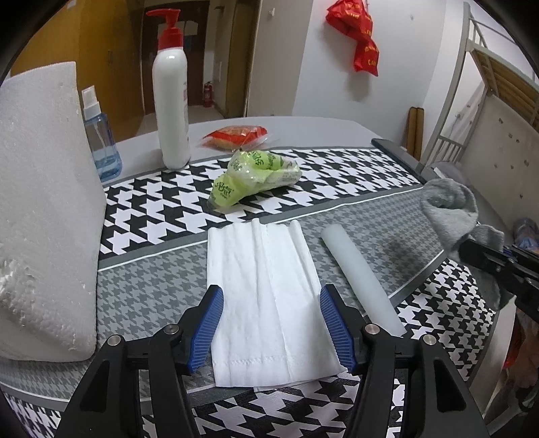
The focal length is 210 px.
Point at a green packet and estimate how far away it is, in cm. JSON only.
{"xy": [256, 175], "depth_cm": 17.0}
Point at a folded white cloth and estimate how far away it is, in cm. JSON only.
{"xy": [259, 263], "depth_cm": 14.2}
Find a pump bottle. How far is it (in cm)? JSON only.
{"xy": [170, 101], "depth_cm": 16.1}
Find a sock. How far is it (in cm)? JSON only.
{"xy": [448, 209], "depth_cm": 12.2}
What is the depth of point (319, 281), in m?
0.149
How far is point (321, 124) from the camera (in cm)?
40.7
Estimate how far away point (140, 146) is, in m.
0.267
